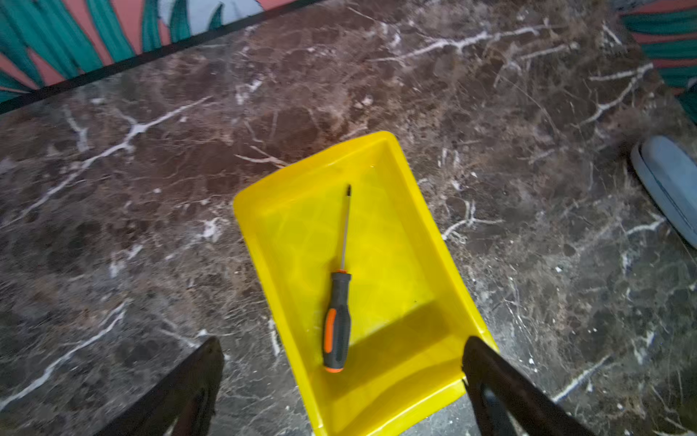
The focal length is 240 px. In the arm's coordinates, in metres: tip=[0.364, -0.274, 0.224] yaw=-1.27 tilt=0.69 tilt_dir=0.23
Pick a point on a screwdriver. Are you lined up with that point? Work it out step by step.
Screwdriver: at (337, 320)
Going straight down, the gripper lands at: (330, 300)
Error right in the picture ≈ 0.008 m
Error up in the picture ≈ -0.018 m
Picture right, in the arm's axes = (cos(yaw), sin(yaw)) = (cos(-1.27), sin(-1.27)) = (0.296, -0.955)
Picture up, in the arm's axes = (-sin(yaw), cos(yaw)) = (0.955, 0.296)
Move = error right × picture right + error up × picture up = 0.008 × (0.296, -0.955) + (-0.018) × (0.955, 0.296) = (-0.015, -0.013) m
New position = tip + move = (0.364, -0.274) + (-0.015, -0.013) = (0.349, -0.287) m
Distance to move = √((-0.015)² + (-0.013)²) = 0.01985 m
Lined up (within 0.02 m)? 0.01985 < 0.02, so yes
